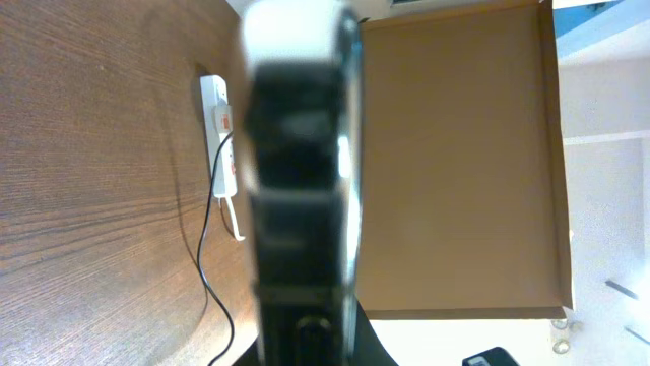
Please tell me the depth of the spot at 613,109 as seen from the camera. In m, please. roughly 2.317 meters
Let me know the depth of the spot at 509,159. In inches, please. roughly 34.4 inches
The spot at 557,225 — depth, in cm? roughly 86.2 centimeters
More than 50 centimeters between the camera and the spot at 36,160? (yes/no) no
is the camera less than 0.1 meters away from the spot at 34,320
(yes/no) no
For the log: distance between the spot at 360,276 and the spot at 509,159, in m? roughly 0.515 meters
